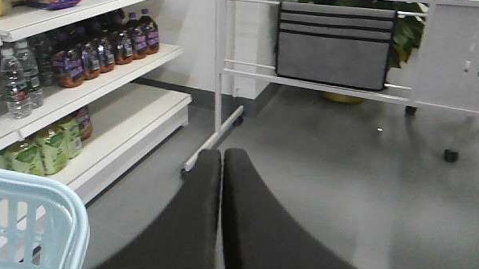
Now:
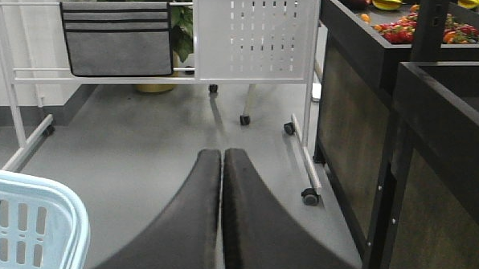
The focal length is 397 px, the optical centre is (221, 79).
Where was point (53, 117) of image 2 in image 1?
[243, 109]
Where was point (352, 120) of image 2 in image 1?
out of view
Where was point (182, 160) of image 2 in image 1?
[371, 185]
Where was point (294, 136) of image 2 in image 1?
out of view
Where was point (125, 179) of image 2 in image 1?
[309, 189]
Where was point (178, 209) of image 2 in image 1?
on the gripper
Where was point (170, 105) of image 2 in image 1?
[358, 119]
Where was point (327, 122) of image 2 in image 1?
out of view
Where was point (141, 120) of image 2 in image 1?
[325, 128]
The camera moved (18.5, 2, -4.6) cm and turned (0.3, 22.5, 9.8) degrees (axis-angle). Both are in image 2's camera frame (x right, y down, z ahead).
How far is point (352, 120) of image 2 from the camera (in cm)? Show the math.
Match in image 1: out of view, so can't triangulate
Estimated depth ≈ 127.2 cm
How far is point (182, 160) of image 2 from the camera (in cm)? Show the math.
Match in image 1: (371, 185)
Lens distortion: small
Corrected for the turn = (371, 185) rotated by (-0.3, -22.5, -9.8) degrees = (224, 167)
Disparity in x = 224 - 182 = 42 px
Pixels from centre = 224 - 221 = 3 px
Depth = (focal length · move right - pixels from centre · move ahead) / disparity = (397 · 18.5 - 3 · (-4.6)) / 42 = (7344.5 - (-13.8)) / 42 = 7358.3 / 42 = 175.2 cm
